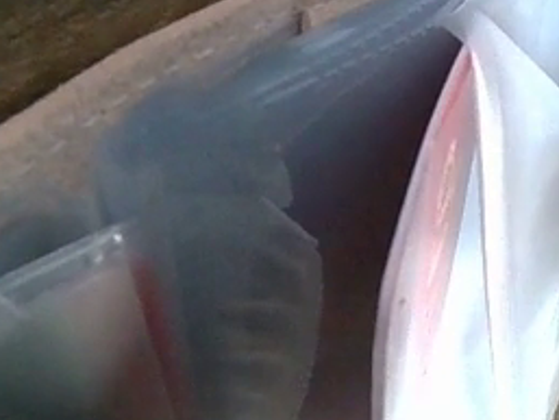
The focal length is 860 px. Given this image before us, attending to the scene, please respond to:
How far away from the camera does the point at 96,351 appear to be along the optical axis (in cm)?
7.0

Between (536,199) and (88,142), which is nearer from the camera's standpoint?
(88,142)

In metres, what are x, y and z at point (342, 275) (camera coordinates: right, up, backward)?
(0.007, -0.007, -0.089)

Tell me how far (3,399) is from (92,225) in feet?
0.047

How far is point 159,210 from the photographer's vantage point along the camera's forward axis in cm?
6.9

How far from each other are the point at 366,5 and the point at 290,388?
39 mm

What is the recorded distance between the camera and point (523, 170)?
10.3 centimetres

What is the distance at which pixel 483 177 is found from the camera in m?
0.097

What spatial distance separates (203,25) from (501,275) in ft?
0.195

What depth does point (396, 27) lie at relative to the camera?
82 mm

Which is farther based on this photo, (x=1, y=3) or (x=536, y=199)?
(x=536, y=199)

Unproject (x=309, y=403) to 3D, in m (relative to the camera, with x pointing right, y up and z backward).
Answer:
(0.003, -0.021, -0.092)

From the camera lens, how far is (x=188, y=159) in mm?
69

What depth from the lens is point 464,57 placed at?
0.281ft

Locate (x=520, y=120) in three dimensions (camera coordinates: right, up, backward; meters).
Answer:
(0.028, 0.010, -0.097)

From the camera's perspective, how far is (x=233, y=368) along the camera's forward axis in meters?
0.083

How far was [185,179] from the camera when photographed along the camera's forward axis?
6.9 cm

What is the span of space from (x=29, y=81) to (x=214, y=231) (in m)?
0.020

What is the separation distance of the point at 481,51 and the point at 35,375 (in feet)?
0.173
